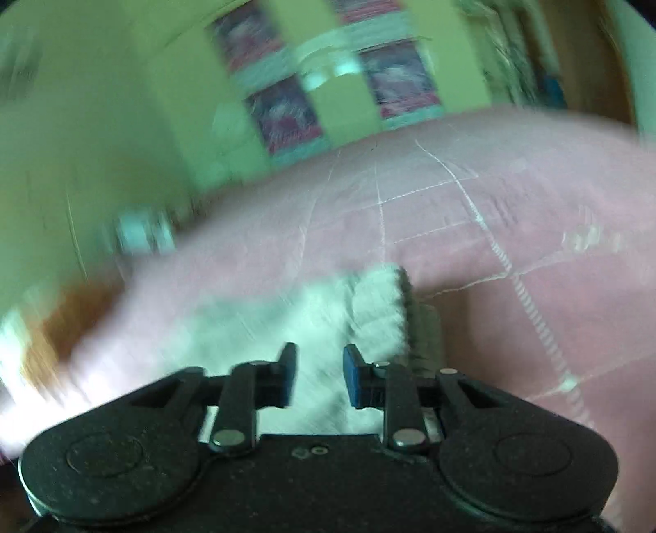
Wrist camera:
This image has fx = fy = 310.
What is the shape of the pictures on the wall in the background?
The pictures on the wall are rectangular.
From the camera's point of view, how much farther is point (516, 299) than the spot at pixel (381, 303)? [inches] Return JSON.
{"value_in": 1.5}
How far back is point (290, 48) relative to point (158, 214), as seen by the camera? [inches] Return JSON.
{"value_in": 18.0}
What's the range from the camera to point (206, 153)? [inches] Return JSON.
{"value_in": 74.9}
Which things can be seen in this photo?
The photo shows a black gripper, a folded pale green cloth, a pink bed covering, a green wall and several pictures on the wall.
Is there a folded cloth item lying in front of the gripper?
Yes, a folded cloth item lies in front of the gripper.
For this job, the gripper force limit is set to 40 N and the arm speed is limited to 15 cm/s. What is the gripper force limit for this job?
The gripper force limit for this job is 40 N.
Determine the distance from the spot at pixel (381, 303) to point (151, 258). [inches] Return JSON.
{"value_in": 34.6}
